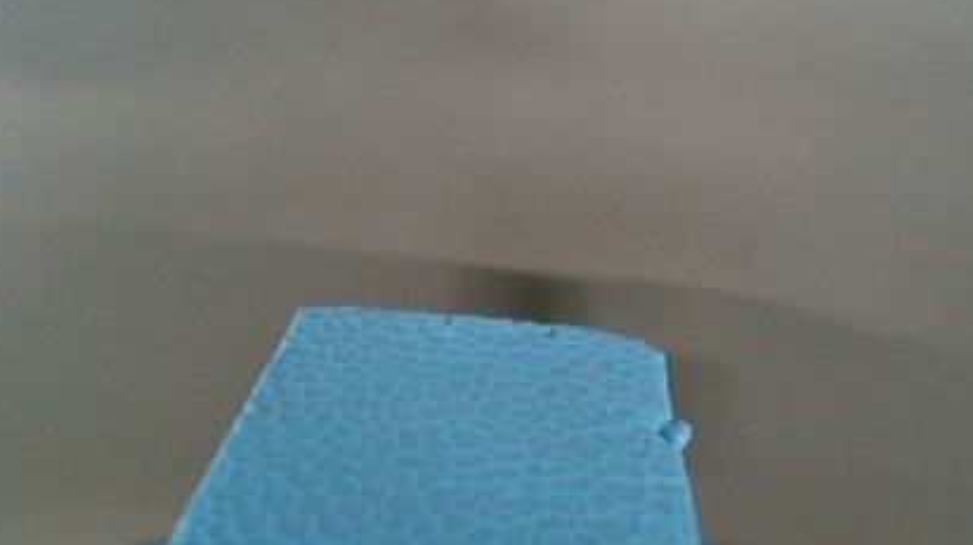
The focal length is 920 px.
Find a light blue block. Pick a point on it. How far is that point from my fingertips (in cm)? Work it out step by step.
Where the fingertips would meet: pixel (462, 530), depth ≈ 16.4 cm
Light blue block: pixel (435, 539), depth ≈ 9.8 cm
Forward = object depth - fingertip depth = 9.8 - 16.4 = -6.6 cm
Right of the fingertips ≈ 0.1 cm
Down from the fingertips ≈ -2.4 cm
Total distance = √(forward² + right² + down²) = √((-6.6)² + 0.1² + (-2.4)²) = 7.0 cm
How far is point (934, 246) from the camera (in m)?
0.160
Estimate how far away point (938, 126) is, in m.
0.153
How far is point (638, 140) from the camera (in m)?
0.161
